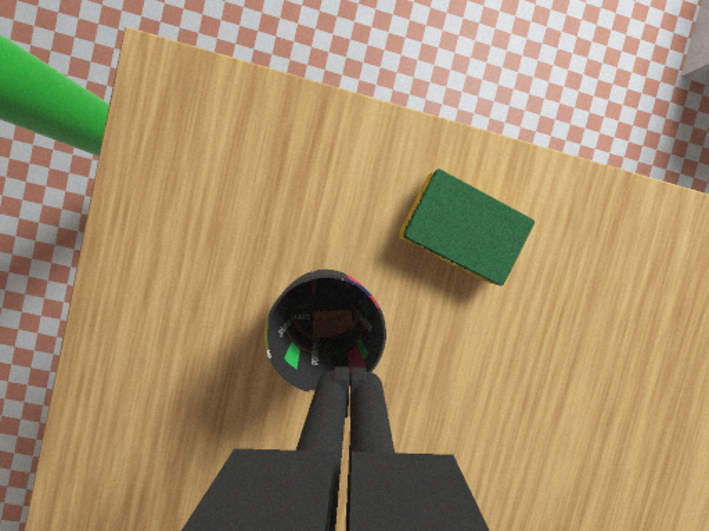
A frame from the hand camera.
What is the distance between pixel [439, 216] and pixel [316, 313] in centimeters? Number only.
12.5
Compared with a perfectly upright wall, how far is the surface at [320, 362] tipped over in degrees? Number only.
3
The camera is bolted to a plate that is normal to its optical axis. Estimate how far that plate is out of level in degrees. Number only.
7
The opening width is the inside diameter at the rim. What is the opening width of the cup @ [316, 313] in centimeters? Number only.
6.6
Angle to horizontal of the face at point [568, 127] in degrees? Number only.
0
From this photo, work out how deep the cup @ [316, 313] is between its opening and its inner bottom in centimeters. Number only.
9.1
